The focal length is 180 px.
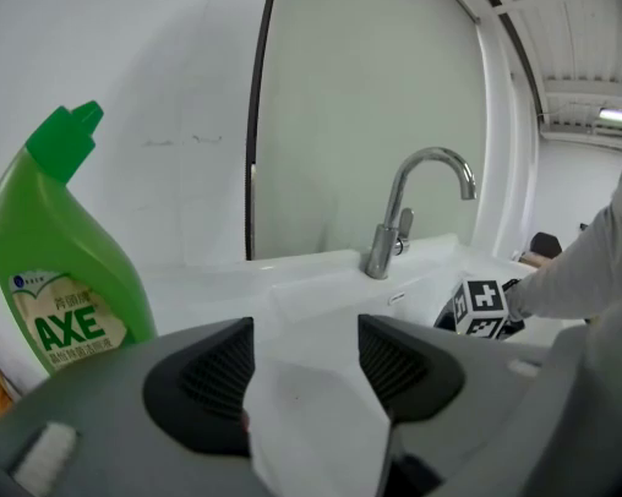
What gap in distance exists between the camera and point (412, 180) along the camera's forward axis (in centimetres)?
60.5

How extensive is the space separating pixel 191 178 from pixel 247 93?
0.499ft

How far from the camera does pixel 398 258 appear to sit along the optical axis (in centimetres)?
45.5

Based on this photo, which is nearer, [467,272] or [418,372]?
[418,372]

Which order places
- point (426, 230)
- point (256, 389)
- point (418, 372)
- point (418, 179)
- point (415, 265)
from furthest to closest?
point (426, 230)
point (418, 179)
point (415, 265)
point (256, 389)
point (418, 372)

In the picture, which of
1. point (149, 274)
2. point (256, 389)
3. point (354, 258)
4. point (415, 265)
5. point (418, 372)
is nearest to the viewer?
point (418, 372)

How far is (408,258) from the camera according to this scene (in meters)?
0.475

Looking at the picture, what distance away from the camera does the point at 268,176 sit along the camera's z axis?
402 millimetres

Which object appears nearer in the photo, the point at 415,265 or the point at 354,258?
the point at 354,258

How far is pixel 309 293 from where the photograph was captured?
31.6 centimetres

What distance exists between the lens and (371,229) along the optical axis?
0.590 metres

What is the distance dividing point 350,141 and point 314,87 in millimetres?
174

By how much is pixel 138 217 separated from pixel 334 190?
440mm

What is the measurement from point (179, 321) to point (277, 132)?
418 millimetres

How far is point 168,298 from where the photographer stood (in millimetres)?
231

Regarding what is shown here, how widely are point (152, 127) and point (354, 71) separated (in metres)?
0.530

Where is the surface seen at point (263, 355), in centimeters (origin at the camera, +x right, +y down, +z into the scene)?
(-5.9, 13.8, 21.7)

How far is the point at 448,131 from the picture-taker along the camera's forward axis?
2.067 feet

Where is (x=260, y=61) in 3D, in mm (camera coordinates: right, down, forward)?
(-115, -426, 291)

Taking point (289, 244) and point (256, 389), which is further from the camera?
point (289, 244)

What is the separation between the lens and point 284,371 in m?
0.230

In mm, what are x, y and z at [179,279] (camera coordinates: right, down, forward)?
(-198, 51, 243)

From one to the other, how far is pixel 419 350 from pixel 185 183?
30.2 centimetres
